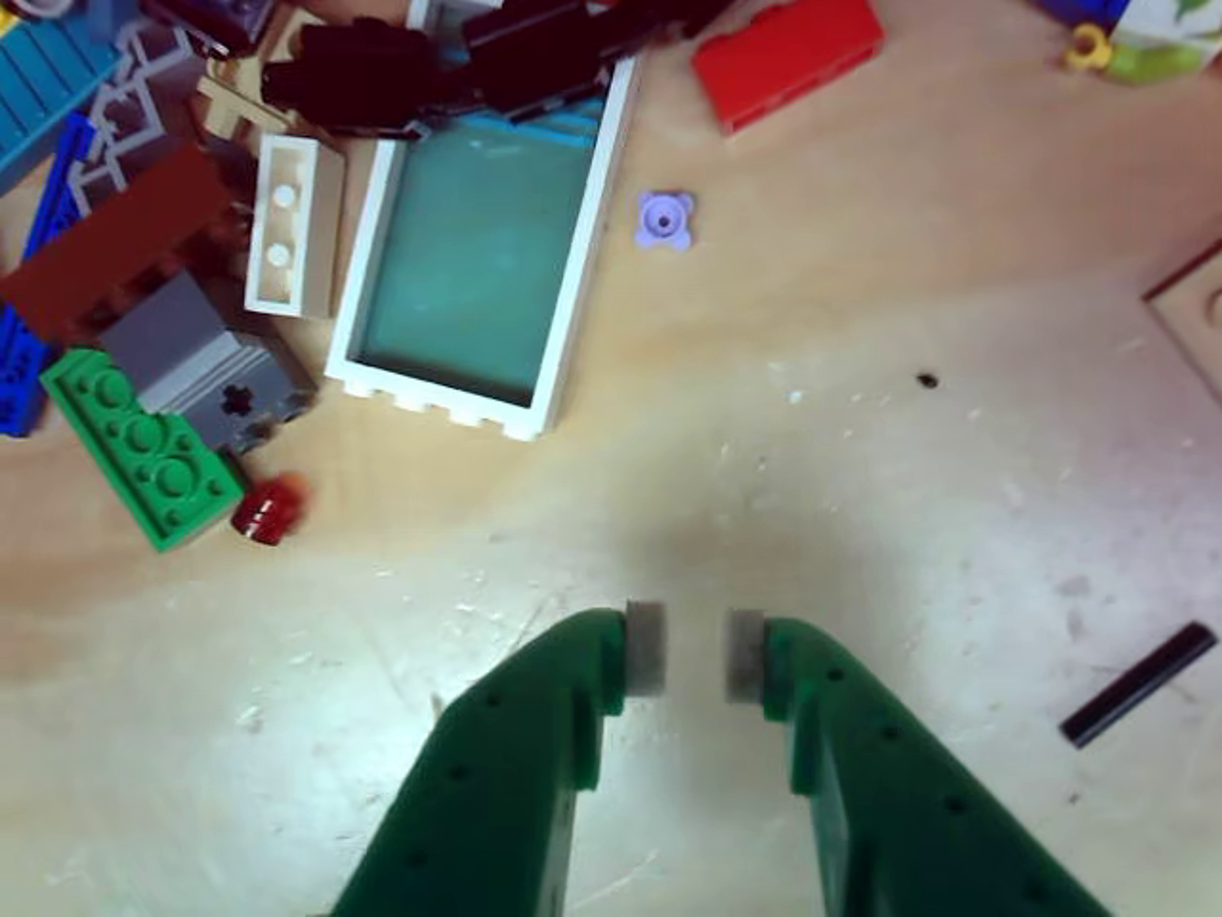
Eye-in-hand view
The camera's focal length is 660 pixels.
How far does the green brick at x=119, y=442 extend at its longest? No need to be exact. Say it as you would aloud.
six centimetres

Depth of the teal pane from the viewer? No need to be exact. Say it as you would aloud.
sixteen centimetres

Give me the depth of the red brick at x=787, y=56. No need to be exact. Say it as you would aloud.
fifteen centimetres

